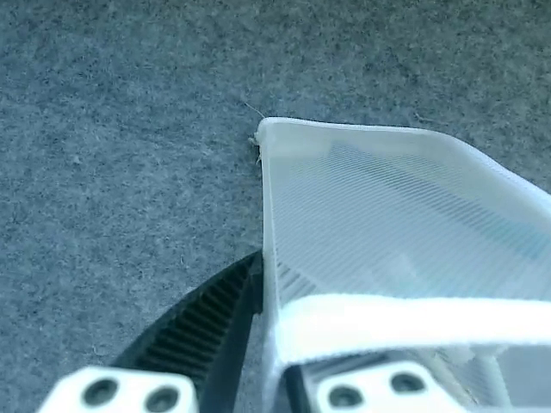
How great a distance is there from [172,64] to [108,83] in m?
0.048

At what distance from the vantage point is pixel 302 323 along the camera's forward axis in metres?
0.098

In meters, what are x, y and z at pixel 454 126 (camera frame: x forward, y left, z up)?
(0.275, -0.125, 0.056)

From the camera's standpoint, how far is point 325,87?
0.910 ft

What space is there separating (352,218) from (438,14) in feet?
0.547

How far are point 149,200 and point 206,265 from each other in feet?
0.199

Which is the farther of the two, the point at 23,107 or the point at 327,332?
the point at 23,107

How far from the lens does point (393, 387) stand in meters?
0.075

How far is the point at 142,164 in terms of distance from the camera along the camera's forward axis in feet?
0.900

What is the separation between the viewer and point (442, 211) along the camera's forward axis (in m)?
0.250

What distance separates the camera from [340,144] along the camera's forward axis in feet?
0.857

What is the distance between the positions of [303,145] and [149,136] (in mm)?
109

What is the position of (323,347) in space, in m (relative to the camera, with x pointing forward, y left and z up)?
(0.089, -0.011, -0.032)

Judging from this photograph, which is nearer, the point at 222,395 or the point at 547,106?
the point at 222,395

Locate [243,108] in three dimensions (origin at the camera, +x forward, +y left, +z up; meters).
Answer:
(0.277, 0.023, 0.069)

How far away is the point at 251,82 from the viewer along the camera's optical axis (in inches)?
10.93

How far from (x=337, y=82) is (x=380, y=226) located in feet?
0.359

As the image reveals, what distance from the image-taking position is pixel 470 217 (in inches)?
9.66

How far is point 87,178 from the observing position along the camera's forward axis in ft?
0.898

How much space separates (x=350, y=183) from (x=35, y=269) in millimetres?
223

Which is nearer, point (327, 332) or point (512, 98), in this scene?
point (327, 332)
